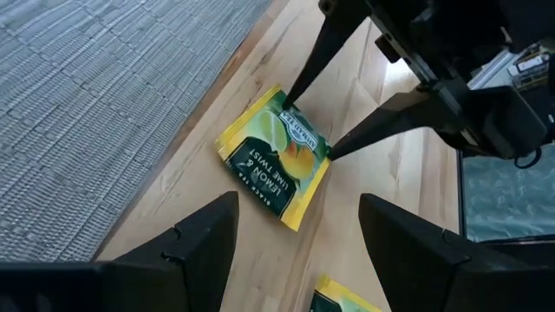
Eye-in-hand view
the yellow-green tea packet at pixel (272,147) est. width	7 cm
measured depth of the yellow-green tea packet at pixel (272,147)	17 cm
